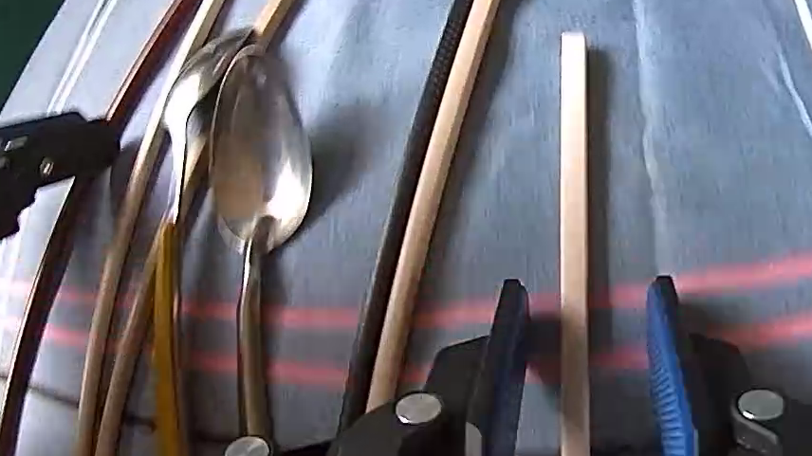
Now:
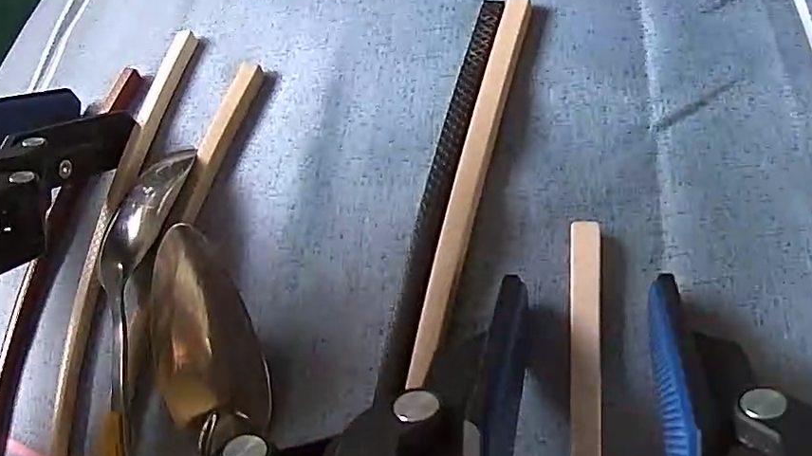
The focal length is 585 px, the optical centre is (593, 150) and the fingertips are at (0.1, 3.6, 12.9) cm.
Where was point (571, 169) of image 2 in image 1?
[563, 5]
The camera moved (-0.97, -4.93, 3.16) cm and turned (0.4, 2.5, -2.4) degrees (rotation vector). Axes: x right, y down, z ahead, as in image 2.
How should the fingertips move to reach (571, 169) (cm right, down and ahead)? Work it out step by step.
Match in image 1: (563, 5)
Lens distortion: small
Corrected for the turn = (563, 5) rotated by (-0.4, -2.5, 2.4) degrees = (543, 7)
Parallax in y = 7 - 169 = -162 px
Pixels from centre = 7 - 150 = -143 px
Depth = (focal length * move down - pixels from centre * move ahead) / parallax = (585 * (-4.93) - (-143) * 3.16) / (-162) = (-2884.05 - (-451.88)) / (-162) = -2432.17 / (-162) = 15.0 cm
Right of the camera = (x - centre x) * depth / focal length = (571 - 593) * 15.0 / 585 = -0.6 cm
Down from the camera = (y - centre y) * depth / focal length = (169 - 150) * 15.0 / 585 = 0.5 cm
Offset = (right, down, depth) - fingertips = (-0.6, 0.5, 15.0) - (0.1, 3.6, 12.9) = (-0.7, -3.1, 2.1) cm
Between the fingers? no
